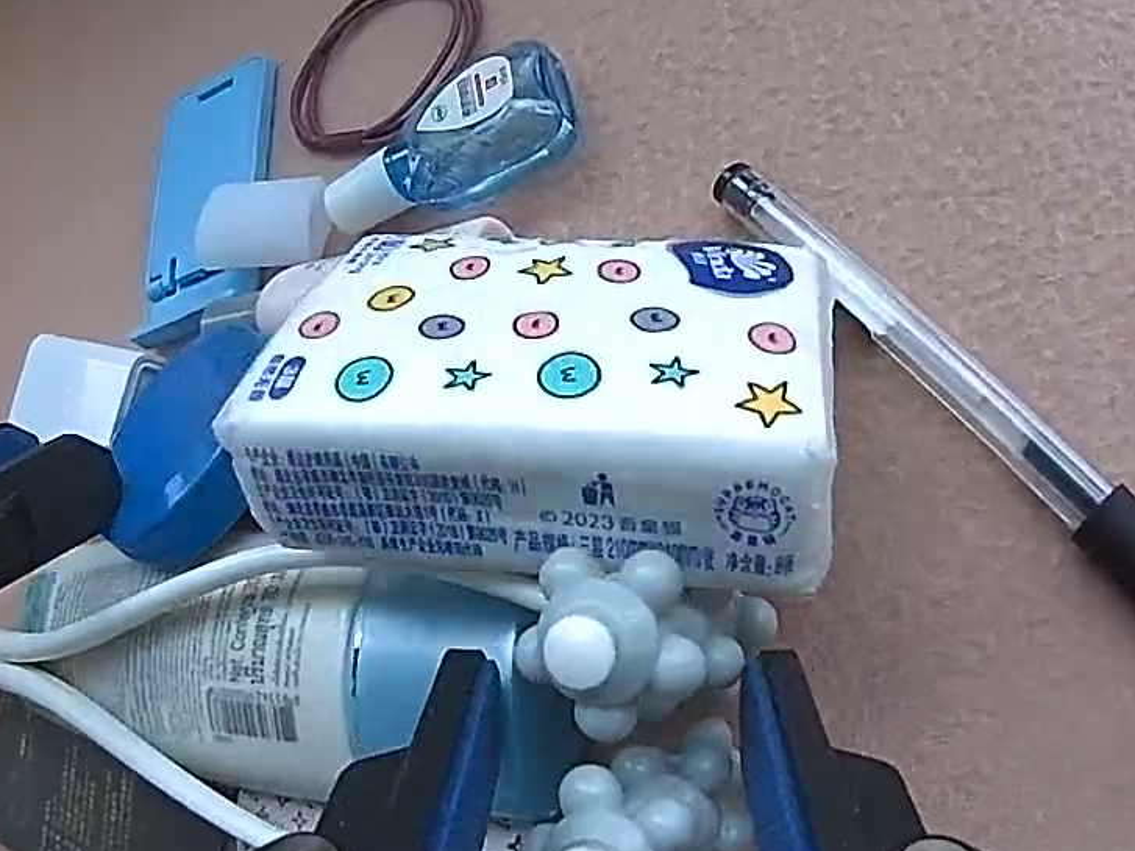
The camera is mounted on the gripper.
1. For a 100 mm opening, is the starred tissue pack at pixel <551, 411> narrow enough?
yes
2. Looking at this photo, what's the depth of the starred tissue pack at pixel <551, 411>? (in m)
From where the picture was taken, the starred tissue pack at pixel <551, 411> is about 0.110 m away.
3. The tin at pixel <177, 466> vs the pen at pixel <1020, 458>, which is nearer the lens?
Comparing the tin at pixel <177, 466> with the pen at pixel <1020, 458>, the nearer to the camera is the pen.
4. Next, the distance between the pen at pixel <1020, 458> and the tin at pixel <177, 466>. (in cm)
The tin at pixel <177, 466> lies at a distance from the pen at pixel <1020, 458> of about 14.1 cm.
